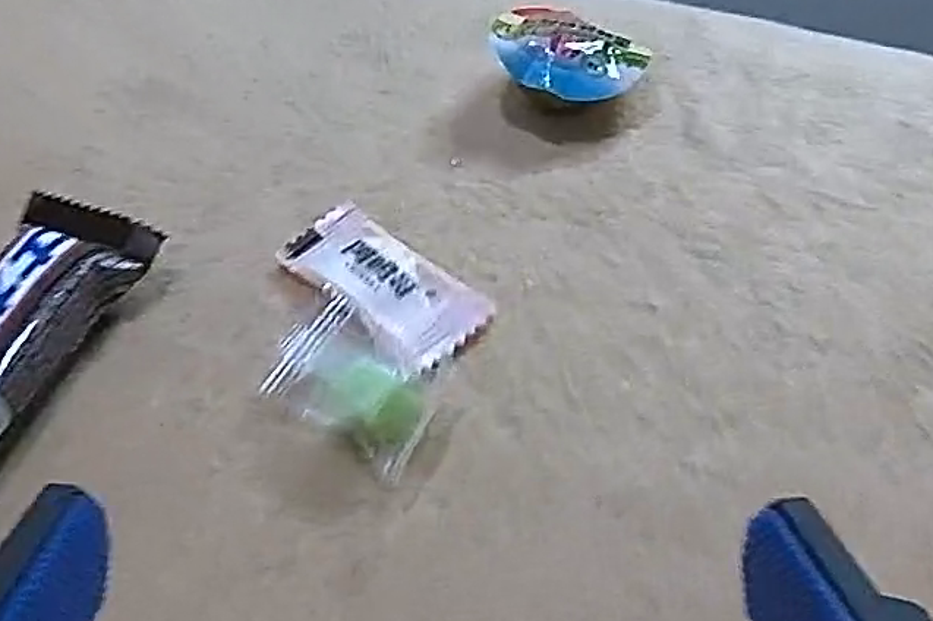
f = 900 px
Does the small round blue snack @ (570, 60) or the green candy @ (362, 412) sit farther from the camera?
the small round blue snack
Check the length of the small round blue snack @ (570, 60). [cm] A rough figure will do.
4 cm
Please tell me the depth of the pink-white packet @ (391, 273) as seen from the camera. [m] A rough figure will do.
0.20 m
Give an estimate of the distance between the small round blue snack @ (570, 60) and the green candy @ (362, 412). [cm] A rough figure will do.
10 cm
